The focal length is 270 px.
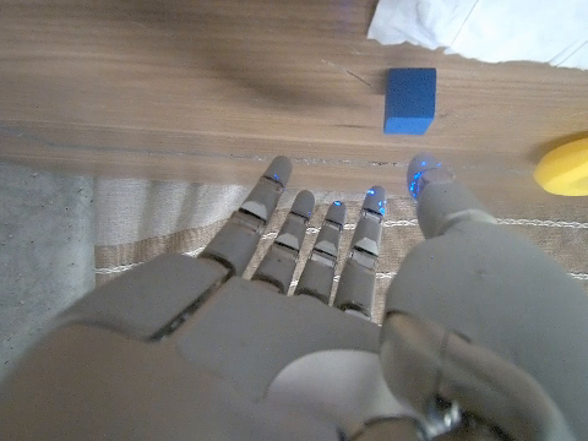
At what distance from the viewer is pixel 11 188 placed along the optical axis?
0.584 m

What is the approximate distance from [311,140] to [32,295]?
0.669 metres

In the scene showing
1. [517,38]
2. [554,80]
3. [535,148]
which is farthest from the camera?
[535,148]

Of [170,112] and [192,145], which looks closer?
[170,112]

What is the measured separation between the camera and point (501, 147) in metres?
0.241

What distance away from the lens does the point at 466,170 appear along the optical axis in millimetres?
330

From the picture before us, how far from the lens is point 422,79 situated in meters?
0.141

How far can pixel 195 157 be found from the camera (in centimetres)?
40.1

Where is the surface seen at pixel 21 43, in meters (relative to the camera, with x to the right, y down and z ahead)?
(-0.145, -0.088, 0.175)

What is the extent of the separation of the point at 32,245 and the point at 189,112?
1.909ft

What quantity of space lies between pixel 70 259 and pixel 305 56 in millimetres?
765

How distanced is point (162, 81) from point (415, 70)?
0.524ft

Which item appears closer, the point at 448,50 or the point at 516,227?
the point at 448,50

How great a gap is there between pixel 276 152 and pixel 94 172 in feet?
1.458

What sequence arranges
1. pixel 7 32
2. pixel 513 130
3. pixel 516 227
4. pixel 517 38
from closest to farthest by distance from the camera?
pixel 517 38 < pixel 7 32 < pixel 513 130 < pixel 516 227

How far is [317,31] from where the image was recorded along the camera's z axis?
0.128 meters

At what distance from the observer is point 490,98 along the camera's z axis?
162 millimetres

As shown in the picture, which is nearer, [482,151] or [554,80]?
[554,80]

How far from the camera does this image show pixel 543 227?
20.67 inches

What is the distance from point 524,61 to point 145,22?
0.606 ft

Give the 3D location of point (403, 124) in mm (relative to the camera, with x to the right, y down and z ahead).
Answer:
(62, -50, 148)

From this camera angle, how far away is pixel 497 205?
1.797 feet

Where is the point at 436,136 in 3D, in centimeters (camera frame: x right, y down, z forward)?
(12.8, -6.9, 23.1)
